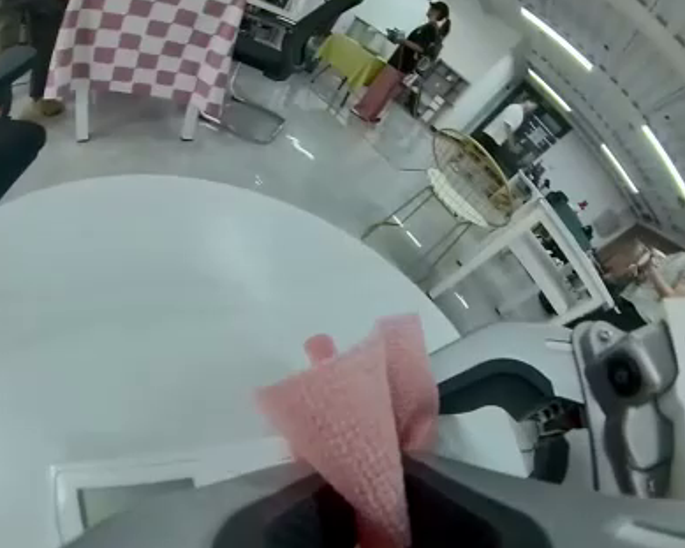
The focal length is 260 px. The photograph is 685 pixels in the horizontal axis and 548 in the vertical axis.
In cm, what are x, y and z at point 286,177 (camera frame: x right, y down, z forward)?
(-31.5, -54.1, 147.8)

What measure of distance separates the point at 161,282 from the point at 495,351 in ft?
0.566

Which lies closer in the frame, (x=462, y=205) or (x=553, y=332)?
(x=553, y=332)

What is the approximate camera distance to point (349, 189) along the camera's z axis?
5.776ft

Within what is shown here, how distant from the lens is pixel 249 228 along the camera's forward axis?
18.6cm

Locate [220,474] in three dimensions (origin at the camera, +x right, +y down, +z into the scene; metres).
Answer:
(-0.054, 0.081, 0.088)

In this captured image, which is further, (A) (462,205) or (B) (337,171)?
(B) (337,171)

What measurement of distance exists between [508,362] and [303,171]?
1664mm

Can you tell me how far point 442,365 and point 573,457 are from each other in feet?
0.243

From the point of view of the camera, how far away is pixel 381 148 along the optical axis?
2515 millimetres

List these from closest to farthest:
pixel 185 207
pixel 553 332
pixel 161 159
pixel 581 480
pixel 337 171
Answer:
pixel 581 480
pixel 553 332
pixel 185 207
pixel 161 159
pixel 337 171

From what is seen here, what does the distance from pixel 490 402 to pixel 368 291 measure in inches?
4.79

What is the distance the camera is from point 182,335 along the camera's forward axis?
0.120 meters

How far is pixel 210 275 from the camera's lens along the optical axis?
0.487ft

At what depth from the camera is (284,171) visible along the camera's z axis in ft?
4.920

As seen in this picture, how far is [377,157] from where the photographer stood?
7.675 feet

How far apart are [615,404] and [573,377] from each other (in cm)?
2.3

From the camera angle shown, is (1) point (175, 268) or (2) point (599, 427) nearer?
(2) point (599, 427)

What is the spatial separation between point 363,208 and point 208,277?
1632 millimetres

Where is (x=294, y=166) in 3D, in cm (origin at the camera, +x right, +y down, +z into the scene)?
(-28.7, -64.4, 158.3)

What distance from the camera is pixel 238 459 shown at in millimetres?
96

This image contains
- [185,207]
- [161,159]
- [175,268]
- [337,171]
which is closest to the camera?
[175,268]

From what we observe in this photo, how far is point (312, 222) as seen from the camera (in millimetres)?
227
